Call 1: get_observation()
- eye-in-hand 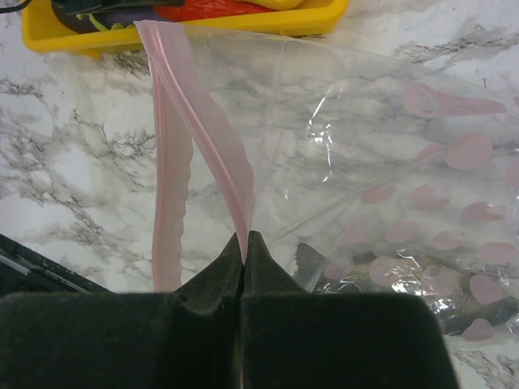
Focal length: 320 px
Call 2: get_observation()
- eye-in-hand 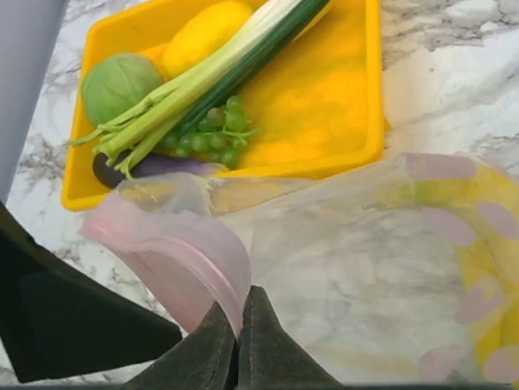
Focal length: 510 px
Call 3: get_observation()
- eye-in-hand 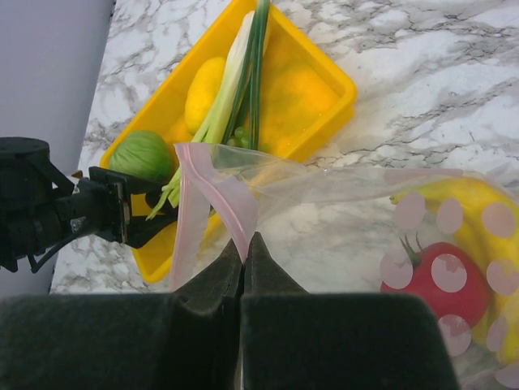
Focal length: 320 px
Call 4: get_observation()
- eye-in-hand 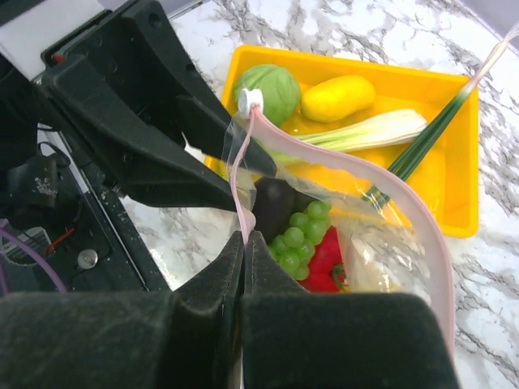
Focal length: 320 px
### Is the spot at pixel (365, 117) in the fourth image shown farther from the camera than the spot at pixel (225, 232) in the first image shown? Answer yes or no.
yes

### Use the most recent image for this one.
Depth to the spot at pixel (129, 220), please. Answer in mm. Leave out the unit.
488

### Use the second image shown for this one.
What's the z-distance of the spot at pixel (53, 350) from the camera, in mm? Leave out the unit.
222

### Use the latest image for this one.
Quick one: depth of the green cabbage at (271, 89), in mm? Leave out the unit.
446

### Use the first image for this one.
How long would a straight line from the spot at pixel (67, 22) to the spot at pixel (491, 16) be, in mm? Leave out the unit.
458

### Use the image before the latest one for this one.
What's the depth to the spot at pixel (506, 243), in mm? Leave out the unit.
248

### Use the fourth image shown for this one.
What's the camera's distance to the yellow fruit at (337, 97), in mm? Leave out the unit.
476

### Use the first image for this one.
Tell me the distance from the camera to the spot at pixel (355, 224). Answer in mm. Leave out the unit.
334

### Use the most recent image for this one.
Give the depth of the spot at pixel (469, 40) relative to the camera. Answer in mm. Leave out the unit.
567

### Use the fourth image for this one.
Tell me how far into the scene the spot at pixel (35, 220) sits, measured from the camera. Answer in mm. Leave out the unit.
399

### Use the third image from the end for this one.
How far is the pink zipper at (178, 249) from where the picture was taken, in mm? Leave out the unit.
140

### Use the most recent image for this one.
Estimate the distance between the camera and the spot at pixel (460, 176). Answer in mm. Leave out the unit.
449

